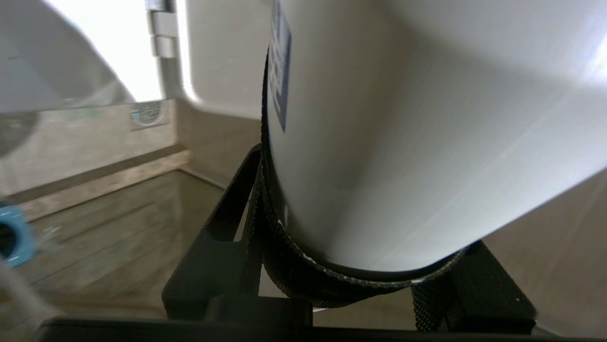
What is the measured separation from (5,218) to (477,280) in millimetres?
643

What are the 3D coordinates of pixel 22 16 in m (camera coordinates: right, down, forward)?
(-0.224, -0.122, 0.239)

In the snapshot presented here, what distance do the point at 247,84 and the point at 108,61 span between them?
0.137m

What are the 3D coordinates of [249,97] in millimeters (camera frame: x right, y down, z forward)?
(-55, -72, 300)

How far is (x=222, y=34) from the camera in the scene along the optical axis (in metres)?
0.282

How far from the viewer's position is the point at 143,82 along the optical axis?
1.065 feet

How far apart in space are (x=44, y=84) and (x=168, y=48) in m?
0.111

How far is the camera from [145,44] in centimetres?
31.1

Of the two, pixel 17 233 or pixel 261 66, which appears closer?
pixel 261 66

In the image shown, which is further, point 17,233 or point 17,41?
point 17,233

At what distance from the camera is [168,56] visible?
0.315m

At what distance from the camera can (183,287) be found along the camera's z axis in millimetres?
69

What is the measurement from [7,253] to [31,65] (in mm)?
394

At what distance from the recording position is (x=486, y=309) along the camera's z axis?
0.068 metres

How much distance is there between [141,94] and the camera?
32.9cm

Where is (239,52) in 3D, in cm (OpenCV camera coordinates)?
(-6.2, -11.1, 28.3)

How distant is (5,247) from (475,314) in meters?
0.658

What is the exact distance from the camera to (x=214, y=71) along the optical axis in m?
0.302

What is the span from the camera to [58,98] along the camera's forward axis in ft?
0.899

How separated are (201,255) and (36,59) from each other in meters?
0.292
